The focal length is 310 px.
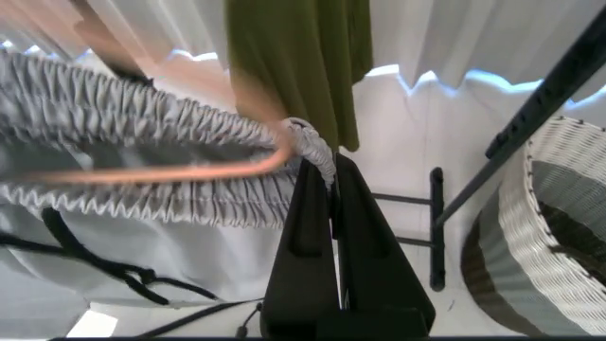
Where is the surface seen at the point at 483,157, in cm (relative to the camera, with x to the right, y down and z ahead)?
(65.8, -4.8, 110.0)

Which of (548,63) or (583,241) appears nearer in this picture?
(583,241)

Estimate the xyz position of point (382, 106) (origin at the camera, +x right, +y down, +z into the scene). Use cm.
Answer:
(32.6, -26.2, 124.4)

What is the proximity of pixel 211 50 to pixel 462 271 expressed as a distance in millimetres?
1362

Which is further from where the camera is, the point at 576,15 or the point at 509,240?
the point at 576,15

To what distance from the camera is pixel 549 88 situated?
0.433 m

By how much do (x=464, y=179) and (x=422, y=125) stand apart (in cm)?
25.8

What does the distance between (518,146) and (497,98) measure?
2.706 ft

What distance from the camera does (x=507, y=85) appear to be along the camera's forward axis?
4.058 ft

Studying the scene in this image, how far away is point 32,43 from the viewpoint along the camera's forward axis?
5.107 feet

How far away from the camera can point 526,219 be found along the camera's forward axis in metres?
0.583

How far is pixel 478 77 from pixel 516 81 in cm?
14.5

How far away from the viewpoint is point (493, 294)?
2.553 ft

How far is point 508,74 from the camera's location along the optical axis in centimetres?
118.9

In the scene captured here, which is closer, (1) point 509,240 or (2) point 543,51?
(1) point 509,240

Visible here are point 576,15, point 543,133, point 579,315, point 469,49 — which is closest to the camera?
point 579,315

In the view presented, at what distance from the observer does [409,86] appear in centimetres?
126.7

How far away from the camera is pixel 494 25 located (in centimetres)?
101.3

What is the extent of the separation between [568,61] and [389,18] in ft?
2.587

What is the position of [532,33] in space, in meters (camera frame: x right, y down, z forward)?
(0.775, -0.461, 1.012)

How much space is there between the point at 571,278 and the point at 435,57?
91.8 cm

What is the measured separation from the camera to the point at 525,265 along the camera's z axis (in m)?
0.620

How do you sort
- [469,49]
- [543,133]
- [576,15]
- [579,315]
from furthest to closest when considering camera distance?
[469,49]
[576,15]
[543,133]
[579,315]
